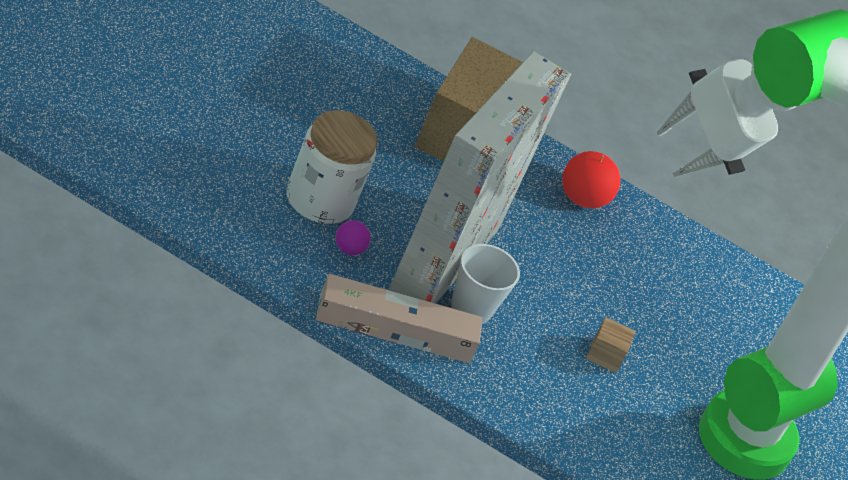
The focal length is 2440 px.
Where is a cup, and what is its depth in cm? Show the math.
Location: (484, 280)
Endpoints: (467, 312), (499, 248)
Size in pixels = sqrt((499 - 467)^2 + (312 - 248)^2) = 72 px
Physical size: about 8.9 cm
Distance = focal length * physical size / size in pixels = 2440 * 8.9 / 72 = 301.6 cm
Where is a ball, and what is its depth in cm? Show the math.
Location: (353, 237)
Endpoints: (341, 226), (364, 249)
Size in pixels = sqrt((364 - 341)^2 + (249 - 226)^2) = 33 px
Physical size: about 4.0 cm
Distance = focal length * physical size / size in pixels = 2440 * 4.0 / 33 = 295.8 cm
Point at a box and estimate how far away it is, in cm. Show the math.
Location: (480, 178)
Endpoints: (422, 299), (537, 53)
Size in pixels = sqrt((537 - 422)^2 + (299 - 53)^2) = 272 px
Physical size: about 32.3 cm
Distance = focal length * physical size / size in pixels = 2440 * 32.3 / 272 = 289.8 cm
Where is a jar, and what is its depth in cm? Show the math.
Location: (332, 167)
Endpoints: (311, 219), (353, 114)
Size in pixels = sqrt((353 - 311)^2 + (219 - 114)^2) = 113 px
Physical size: about 14.0 cm
Distance = focal length * physical size / size in pixels = 2440 * 14.0 / 113 = 302.3 cm
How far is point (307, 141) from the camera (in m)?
2.945
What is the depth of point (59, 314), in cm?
378.0
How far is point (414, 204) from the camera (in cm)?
307.5
